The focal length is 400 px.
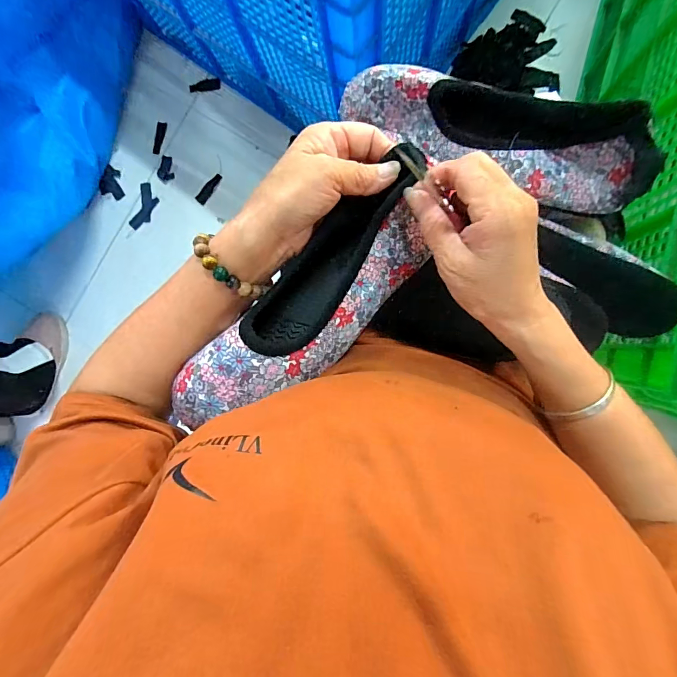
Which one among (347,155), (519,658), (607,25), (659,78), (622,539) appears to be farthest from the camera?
(607,25)

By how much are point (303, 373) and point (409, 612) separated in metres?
0.16

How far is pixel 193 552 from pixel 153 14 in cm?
110.0

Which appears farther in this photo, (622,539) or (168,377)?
(168,377)

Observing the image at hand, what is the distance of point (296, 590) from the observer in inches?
6.47

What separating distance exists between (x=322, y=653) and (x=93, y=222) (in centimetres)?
105.3

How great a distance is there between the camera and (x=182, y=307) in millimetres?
283

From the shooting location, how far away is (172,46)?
0.93 m

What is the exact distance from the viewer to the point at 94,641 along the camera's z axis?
0.14 m

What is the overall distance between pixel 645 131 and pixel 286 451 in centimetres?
35.2

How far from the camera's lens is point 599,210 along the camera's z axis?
345mm

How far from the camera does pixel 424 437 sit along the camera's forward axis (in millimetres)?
226

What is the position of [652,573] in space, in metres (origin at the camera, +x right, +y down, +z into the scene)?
(0.162, 0.121, 0.200)

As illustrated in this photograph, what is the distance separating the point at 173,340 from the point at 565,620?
278 millimetres

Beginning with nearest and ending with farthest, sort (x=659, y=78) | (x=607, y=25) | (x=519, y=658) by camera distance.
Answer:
(x=519, y=658), (x=659, y=78), (x=607, y=25)

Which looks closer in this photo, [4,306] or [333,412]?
[333,412]

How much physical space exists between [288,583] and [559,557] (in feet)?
0.42

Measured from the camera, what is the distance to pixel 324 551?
177 millimetres

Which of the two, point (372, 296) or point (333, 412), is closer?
point (333, 412)

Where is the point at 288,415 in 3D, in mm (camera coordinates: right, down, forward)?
(-27, 42, 218)

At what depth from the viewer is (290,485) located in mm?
194

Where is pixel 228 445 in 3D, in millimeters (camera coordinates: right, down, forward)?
(-56, 55, 205)

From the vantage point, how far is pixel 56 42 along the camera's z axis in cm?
81.4
